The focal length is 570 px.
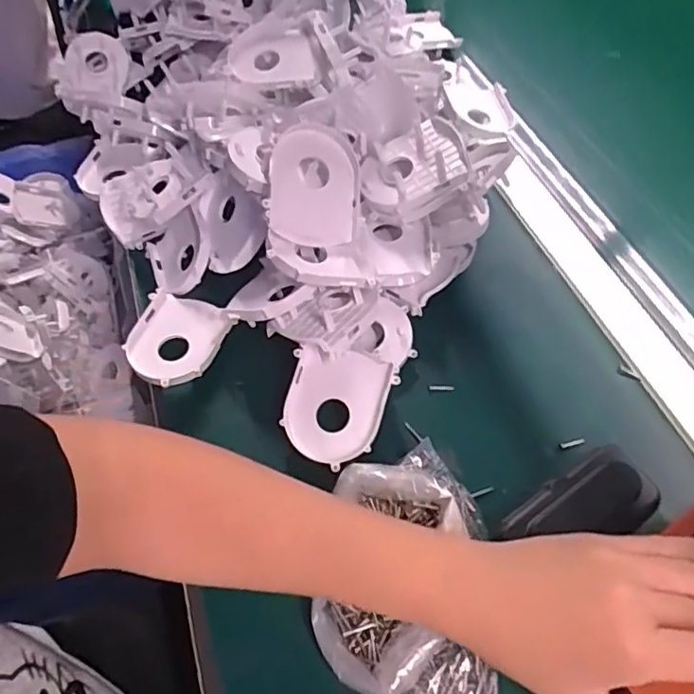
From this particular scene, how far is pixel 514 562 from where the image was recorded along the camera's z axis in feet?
0.911

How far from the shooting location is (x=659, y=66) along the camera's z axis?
1.306 m

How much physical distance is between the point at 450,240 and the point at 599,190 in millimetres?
1375

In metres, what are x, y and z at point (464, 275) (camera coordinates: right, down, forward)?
(0.094, -0.058, 0.464)

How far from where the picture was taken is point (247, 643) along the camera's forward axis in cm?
33.5

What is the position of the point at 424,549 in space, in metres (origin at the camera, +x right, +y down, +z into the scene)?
(0.037, 0.098, 0.280)

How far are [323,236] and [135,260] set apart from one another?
0.664 feet

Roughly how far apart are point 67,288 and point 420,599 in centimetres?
57.0

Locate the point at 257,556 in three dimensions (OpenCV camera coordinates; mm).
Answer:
(-47, 110, 300)

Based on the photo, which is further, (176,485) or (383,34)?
(383,34)

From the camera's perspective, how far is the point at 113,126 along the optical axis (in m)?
0.528

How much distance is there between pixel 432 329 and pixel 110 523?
0.860 feet

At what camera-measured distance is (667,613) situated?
0.846ft

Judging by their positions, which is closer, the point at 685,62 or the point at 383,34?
the point at 383,34

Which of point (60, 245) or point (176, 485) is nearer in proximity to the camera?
point (176, 485)

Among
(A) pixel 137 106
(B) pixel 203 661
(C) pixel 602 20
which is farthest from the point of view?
(C) pixel 602 20

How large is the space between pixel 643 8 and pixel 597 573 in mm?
1326

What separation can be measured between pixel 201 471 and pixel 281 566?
0.065 metres

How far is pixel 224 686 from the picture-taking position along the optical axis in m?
0.326

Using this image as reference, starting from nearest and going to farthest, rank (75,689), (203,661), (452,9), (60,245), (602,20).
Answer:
(75,689), (203,661), (60,245), (602,20), (452,9)

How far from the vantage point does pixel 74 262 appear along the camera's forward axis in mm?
715

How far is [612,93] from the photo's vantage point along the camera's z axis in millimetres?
1398

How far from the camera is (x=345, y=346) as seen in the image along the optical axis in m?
0.392
